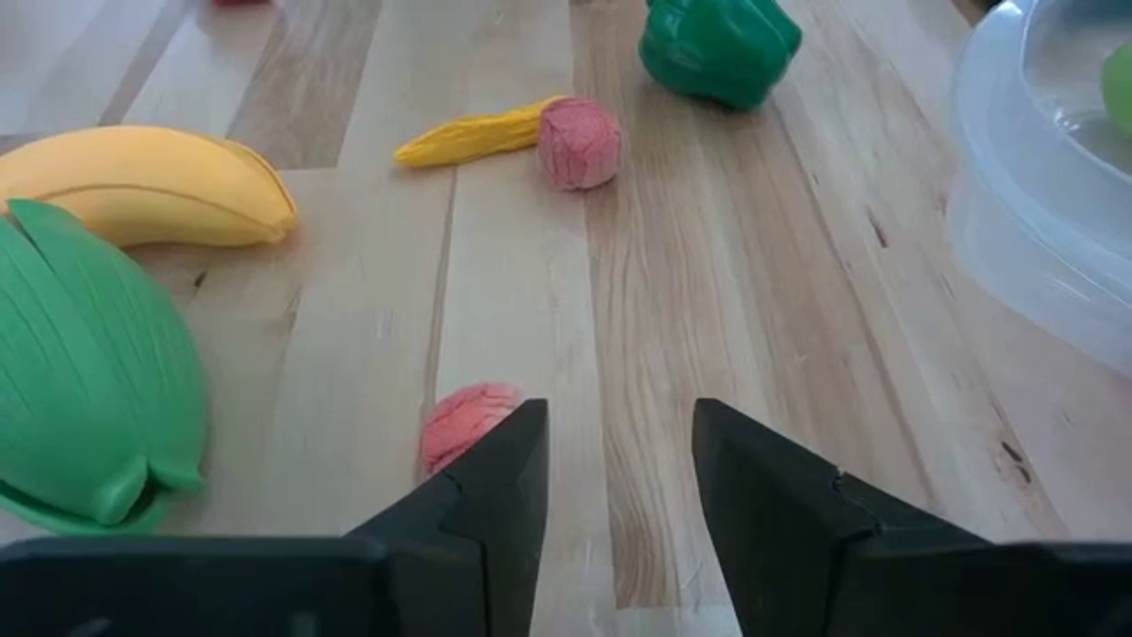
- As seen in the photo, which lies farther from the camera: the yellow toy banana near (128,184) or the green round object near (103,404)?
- the yellow toy banana
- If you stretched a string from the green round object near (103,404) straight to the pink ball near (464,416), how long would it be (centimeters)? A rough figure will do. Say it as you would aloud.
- seven centimetres
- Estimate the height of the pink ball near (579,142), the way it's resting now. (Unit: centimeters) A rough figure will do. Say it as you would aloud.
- two centimetres
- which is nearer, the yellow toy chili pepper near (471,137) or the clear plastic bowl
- the clear plastic bowl
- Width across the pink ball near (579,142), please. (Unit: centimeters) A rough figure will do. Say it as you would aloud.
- three centimetres
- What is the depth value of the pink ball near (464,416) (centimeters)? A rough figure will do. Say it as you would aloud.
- twelve centimetres
